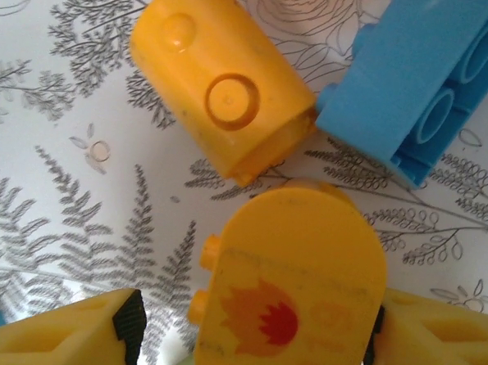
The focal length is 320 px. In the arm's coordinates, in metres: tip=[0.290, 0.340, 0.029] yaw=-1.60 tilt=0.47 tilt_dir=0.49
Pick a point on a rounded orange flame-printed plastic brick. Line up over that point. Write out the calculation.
Rounded orange flame-printed plastic brick: pixel (295, 287)
Where the gripper would land: (248, 301)
Error right in the image ≈ 0.015 m
Error up in the image ≈ 0.011 m
Image right, in the arm's axes = (cos(yaw), sin(yaw)) = (cos(-1.60), sin(-1.60)) = (-0.029, -1.000)
Image up, in the arm's axes = (-sin(yaw), cos(yaw)) = (1.000, -0.029)
Move = error right × image right + error up × image up = 0.015 × (-0.029, -1.000) + 0.011 × (1.000, -0.029) = (0.011, -0.015) m
Target = tip + move = (0.290, 0.340) + (0.011, -0.015) = (0.301, 0.325) m
Distance to move = √(0.011² + (-0.015)²) = 0.019 m
Lined up before moving (within 0.02 m)? 0.019 < 0.02, so yes
